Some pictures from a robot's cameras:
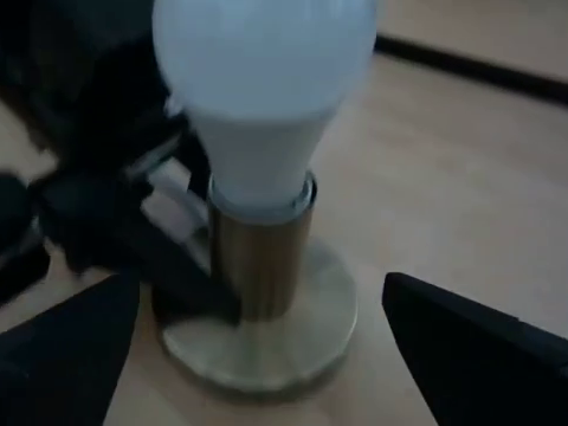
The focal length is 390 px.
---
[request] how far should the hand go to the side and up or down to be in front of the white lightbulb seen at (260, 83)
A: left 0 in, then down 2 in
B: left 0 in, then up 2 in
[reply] B
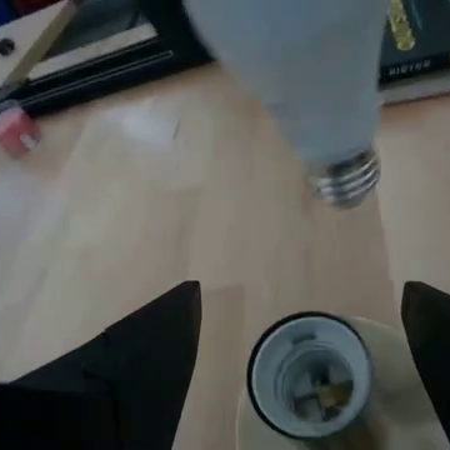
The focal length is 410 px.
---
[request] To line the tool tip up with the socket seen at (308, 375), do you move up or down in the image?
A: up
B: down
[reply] B
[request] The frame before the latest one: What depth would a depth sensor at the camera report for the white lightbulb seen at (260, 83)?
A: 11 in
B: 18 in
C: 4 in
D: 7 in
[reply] C
